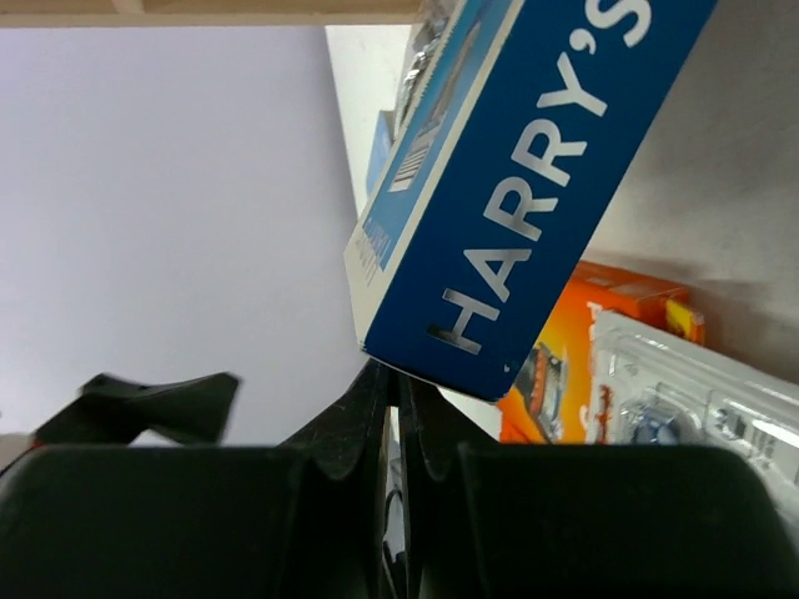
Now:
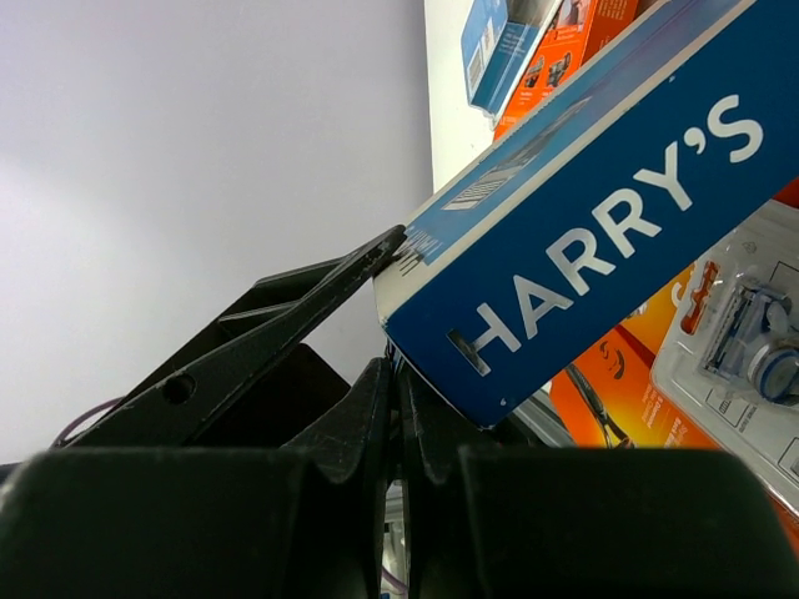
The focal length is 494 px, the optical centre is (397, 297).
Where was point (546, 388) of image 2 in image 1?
hidden
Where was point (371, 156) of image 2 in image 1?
[310, 288]
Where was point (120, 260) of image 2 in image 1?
hidden
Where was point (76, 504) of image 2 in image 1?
on the gripper
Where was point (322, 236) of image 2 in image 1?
[266, 372]
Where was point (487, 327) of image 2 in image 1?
moved
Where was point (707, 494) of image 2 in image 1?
on the gripper
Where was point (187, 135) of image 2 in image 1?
[122, 285]
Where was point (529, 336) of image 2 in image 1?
moved
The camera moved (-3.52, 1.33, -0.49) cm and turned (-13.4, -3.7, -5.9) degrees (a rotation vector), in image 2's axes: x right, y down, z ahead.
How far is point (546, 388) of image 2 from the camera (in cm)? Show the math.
Match in image 1: hidden, so can't triangulate
Depth ≈ 42.0 cm
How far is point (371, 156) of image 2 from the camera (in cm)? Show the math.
Match in image 1: (310, 288)
Lens distortion: small
Corrected for the turn = (310, 288) rotated by (13.4, 3.7, 5.9) degrees = (348, 163)
Disparity in x = 348 − 371 = -23 px
Pixels from centre = 348 − 397 = -49 px
Depth = (focal length × move right − pixels from centre × move ahead) / disparity = (494 × (-3.52) − (-49) × (-0.49)) / (-23) = (-1738.88 − 24.01) / (-23) = -1762.89 / (-23) = 76.6 cm
